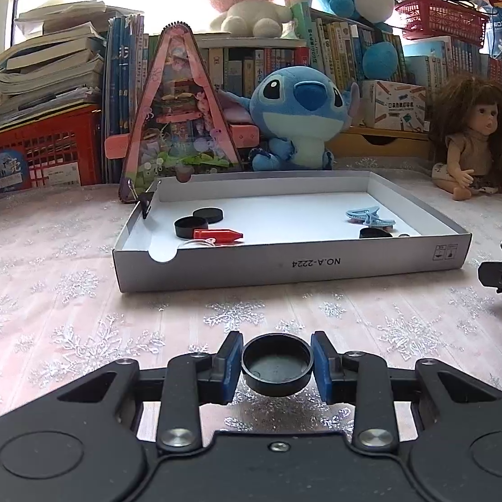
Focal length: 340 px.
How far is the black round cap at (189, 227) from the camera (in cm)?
33.0
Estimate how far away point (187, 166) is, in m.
0.441
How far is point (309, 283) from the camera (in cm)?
25.3
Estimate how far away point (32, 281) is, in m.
0.236
